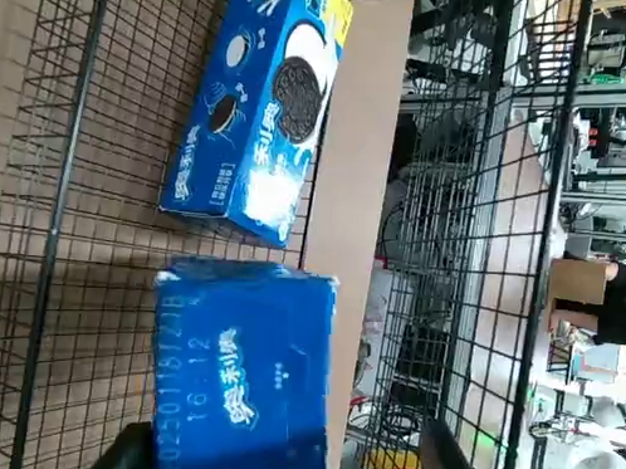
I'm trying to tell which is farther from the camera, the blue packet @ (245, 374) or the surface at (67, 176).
surface at (67, 176)
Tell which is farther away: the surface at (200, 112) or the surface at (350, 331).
surface at (350, 331)
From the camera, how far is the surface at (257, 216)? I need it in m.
0.277
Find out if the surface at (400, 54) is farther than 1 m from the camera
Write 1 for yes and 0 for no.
0
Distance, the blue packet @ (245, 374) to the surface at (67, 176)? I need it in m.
0.100
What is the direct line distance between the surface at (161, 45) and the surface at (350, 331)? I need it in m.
0.360
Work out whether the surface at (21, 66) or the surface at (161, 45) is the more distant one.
surface at (161, 45)
